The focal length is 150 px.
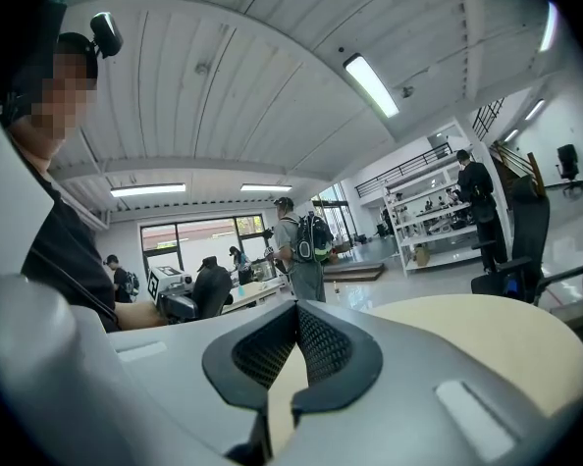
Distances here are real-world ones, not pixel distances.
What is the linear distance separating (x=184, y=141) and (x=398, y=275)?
174.32 inches

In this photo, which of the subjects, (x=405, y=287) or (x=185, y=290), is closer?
(x=185, y=290)

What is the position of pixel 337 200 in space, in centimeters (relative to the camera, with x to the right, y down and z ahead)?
(183.9, -130.6, 571.7)

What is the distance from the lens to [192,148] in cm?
176.4

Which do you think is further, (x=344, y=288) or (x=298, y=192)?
(x=298, y=192)

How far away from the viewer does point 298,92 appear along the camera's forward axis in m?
1.367

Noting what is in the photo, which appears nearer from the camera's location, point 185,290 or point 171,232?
point 185,290

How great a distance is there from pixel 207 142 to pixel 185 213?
7.825ft

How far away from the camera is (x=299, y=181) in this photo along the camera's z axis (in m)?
4.126

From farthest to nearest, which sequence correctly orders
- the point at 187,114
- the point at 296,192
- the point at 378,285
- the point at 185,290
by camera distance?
the point at 296,192
the point at 378,285
the point at 187,114
the point at 185,290

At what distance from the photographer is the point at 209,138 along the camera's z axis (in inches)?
67.35

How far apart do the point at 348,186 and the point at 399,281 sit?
4.345 m

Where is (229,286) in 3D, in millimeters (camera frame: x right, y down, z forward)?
(-114, 99, 253)

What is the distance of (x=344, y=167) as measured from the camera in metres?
3.705

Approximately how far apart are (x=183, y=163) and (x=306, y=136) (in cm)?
205.6

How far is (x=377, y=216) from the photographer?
5876mm

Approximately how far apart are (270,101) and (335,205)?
4702 mm

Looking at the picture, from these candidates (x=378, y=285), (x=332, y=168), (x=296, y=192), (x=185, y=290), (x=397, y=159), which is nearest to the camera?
(x=185, y=290)

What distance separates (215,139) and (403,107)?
3.150 metres

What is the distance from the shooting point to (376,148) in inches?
113.48

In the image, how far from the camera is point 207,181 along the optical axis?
2.763m

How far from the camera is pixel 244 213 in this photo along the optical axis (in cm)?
462.7

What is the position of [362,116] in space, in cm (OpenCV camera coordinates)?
(116.8, -193.0, 190.1)
